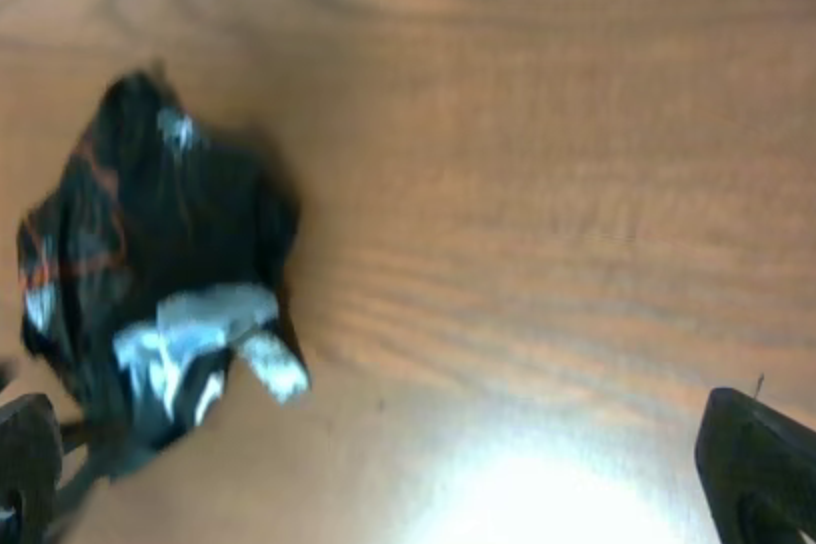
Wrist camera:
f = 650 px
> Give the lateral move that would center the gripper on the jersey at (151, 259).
Left 14.7 centimeters.
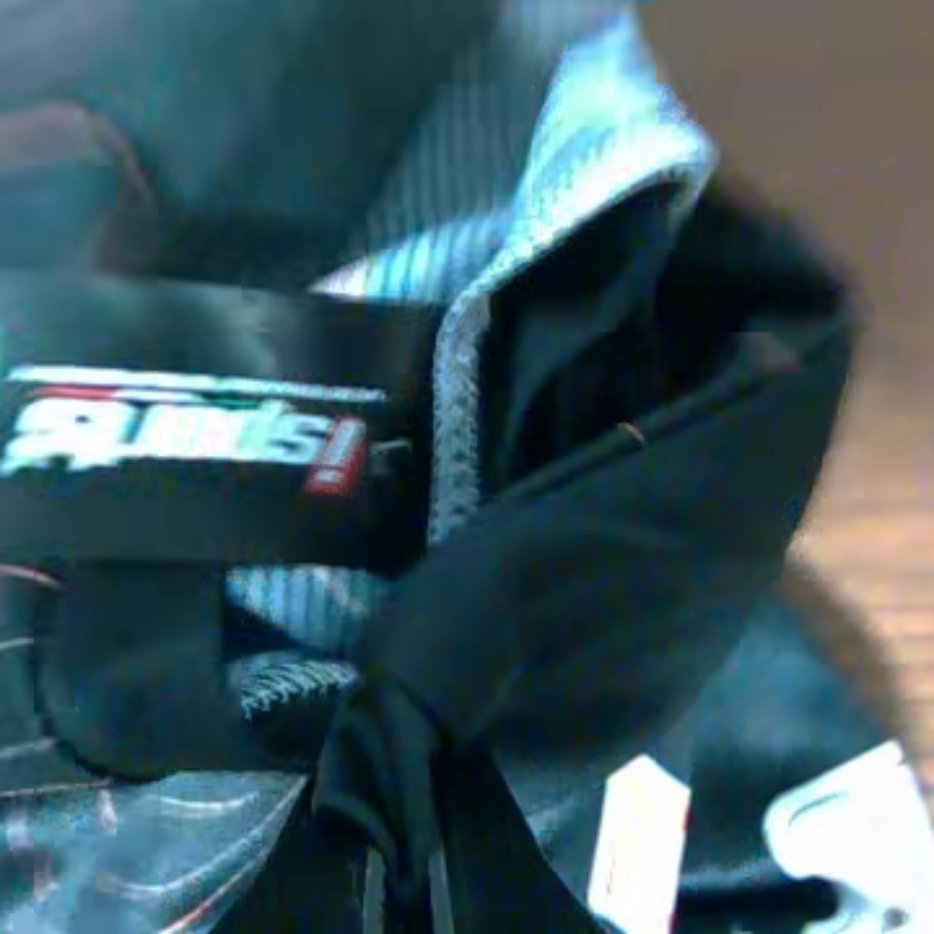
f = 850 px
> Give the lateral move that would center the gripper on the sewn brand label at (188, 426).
Left 3.4 centimeters.
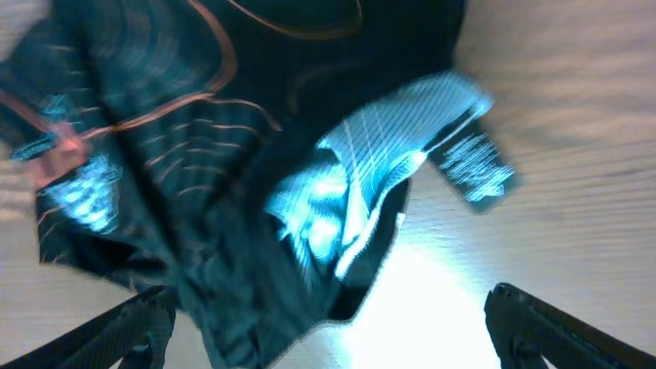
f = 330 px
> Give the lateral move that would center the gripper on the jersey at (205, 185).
Left 6.0 centimeters.
